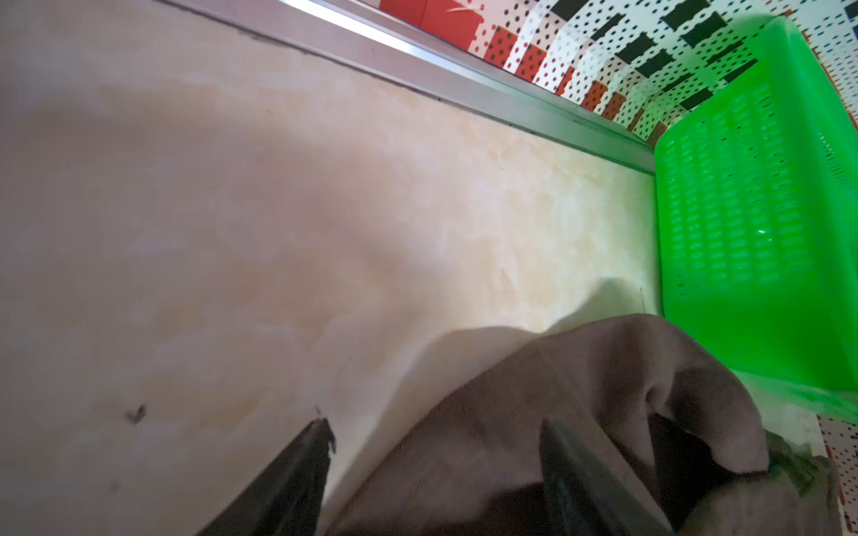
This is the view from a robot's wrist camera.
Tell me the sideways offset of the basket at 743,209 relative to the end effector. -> 20.3 cm right
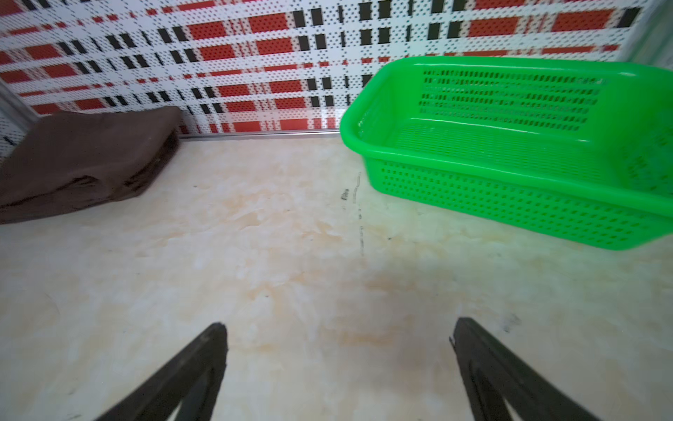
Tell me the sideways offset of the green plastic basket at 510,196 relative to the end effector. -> 17.9 cm right
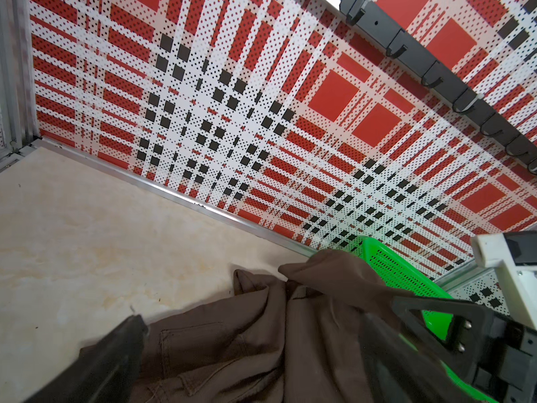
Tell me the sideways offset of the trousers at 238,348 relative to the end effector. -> 1.8 cm left
